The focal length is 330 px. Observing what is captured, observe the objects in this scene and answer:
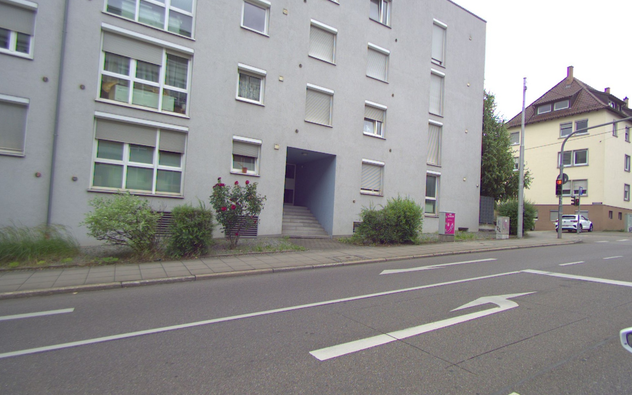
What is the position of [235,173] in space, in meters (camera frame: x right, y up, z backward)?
(-3.08, 0.87, -12.64)

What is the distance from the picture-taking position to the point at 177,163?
38.9ft

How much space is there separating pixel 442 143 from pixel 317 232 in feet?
30.6

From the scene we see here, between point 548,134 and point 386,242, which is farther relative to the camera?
point 548,134

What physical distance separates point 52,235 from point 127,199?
214 centimetres

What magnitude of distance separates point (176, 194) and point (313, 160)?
7.17 meters

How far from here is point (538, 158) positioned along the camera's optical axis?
35.7 meters

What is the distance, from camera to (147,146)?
11.4 meters

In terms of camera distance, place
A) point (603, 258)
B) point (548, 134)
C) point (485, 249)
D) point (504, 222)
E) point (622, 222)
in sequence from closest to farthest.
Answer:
point (603, 258)
point (485, 249)
point (504, 222)
point (622, 222)
point (548, 134)

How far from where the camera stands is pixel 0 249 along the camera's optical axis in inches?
308

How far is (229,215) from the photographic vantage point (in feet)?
35.8

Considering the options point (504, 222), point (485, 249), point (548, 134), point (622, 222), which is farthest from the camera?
point (548, 134)

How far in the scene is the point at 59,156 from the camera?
9.94m

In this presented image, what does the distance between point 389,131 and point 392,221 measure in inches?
216

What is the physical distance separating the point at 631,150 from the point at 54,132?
4865 cm

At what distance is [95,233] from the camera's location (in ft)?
28.1

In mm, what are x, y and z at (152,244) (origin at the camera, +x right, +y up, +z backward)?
(-4447, -1234, -8984)

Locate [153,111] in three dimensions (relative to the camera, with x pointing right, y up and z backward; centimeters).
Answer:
(-552, 280, -1123)

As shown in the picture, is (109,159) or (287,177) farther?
(287,177)

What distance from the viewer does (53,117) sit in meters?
9.86

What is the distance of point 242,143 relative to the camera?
13.0 m

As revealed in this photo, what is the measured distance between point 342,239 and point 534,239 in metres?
9.51

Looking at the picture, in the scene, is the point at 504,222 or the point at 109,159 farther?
the point at 504,222
